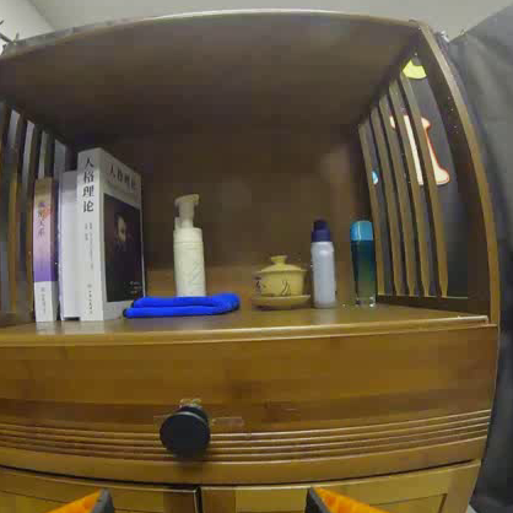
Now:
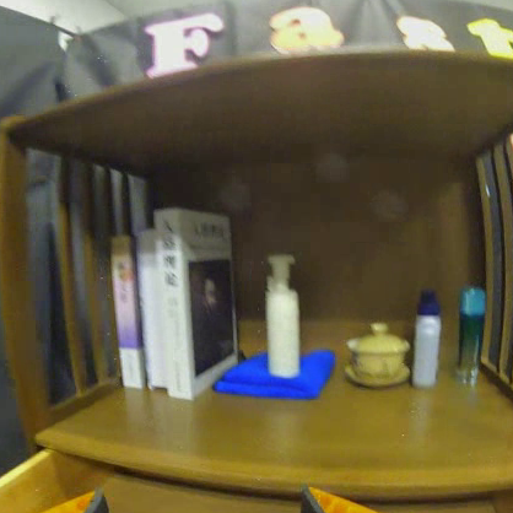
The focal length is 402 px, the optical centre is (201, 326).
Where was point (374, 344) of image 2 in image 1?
[275, 269]
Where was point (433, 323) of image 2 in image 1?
[327, 246]
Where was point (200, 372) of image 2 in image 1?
[111, 300]
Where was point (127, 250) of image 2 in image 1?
[49, 190]
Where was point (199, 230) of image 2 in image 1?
[115, 173]
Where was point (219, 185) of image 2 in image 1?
[132, 152]
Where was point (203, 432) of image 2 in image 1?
[117, 327]
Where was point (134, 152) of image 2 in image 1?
[62, 119]
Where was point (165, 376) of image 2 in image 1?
[77, 303]
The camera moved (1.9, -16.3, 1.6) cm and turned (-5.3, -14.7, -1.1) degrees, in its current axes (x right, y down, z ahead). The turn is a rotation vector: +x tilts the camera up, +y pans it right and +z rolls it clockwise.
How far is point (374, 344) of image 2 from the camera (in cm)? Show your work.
Match in image 1: (275, 269)
Lens distortion: too large to triangulate
Depth by eye ≈ 47.6 cm
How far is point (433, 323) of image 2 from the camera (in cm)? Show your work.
Match in image 1: (327, 246)
Lens distortion: too large to triangulate
Depth by eye ≈ 43.9 cm
